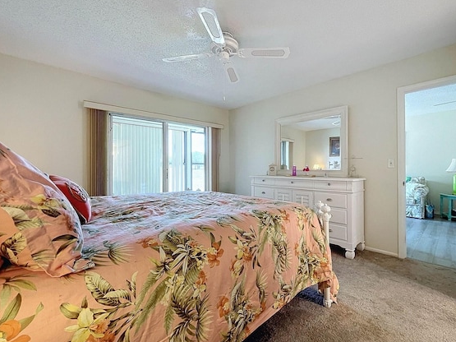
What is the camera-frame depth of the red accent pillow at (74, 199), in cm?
131.7
